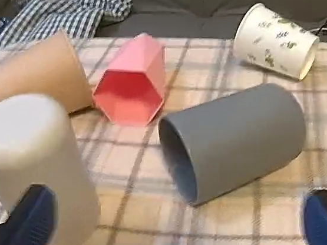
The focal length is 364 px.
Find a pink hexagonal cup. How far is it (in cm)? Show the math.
Location: (133, 87)
Opposite edges: (109, 63), (163, 101)
Span in pixels = √((163 − 109)² + (101 − 63)²) = 66 px
Physical span ≈ 6.1 cm
Depth = focal length × physical span / span in pixels = 364 × 6.1 / 66 = 33.6 cm
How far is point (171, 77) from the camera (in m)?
0.418
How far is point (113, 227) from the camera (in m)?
0.258
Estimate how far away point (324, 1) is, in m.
0.929
